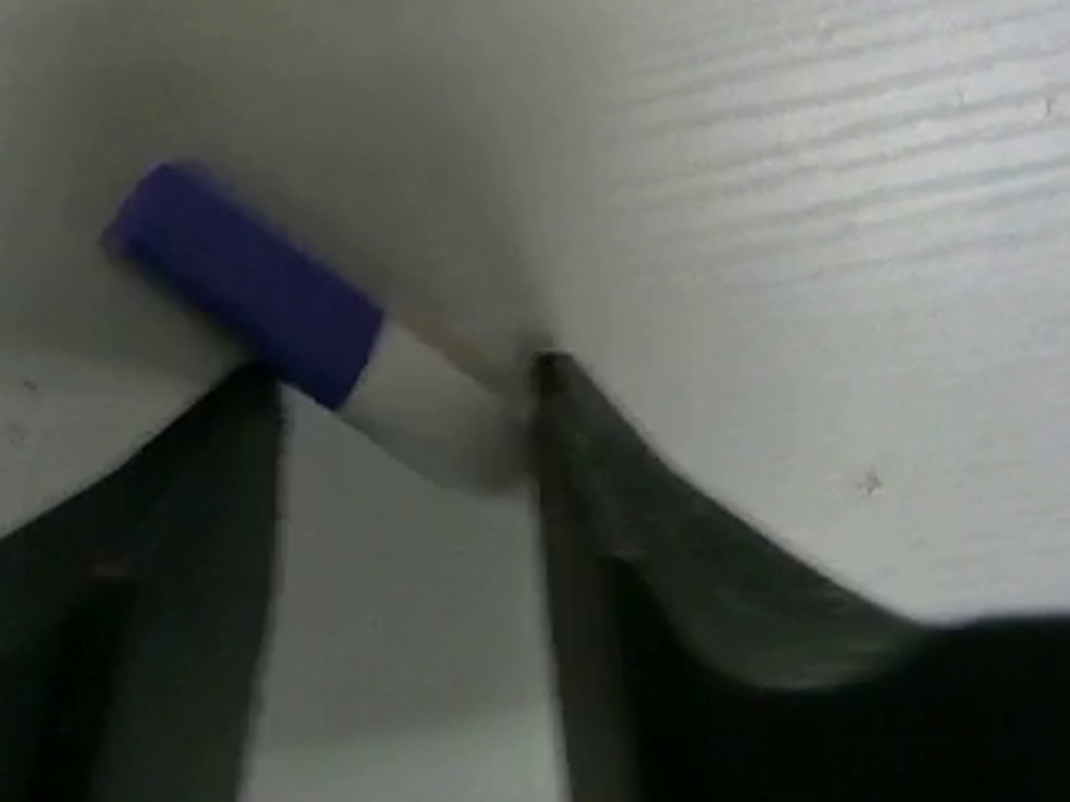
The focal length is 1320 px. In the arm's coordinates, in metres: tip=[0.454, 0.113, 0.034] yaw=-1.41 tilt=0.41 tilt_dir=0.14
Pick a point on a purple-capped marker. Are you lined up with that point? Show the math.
Purple-capped marker: at (177, 230)
Going straight down, the gripper lands at: (407, 384)
Gap right in the image ≈ -0.023 m
Gap up in the image ≈ 0.023 m
Image right, in the arm's axes = (cos(yaw), sin(yaw)) = (cos(-1.41), sin(-1.41)) = (0.160, -0.987)
Image up, in the arm's axes = (-sin(yaw), cos(yaw)) = (0.987, 0.160)
Move = gap right * image right + gap up * image up = -0.023 * (0.160, -0.987) + 0.023 * (0.987, 0.160) = (0.019, 0.026) m
New position = tip + move = (0.454, 0.113) + (0.019, 0.026) = (0.473, 0.139) m
Length of the move = sqrt(0.019^2 + 0.026^2) = 0.032 m
Lined up (within 0.02 m)? 0.032 >= 0.02, so no
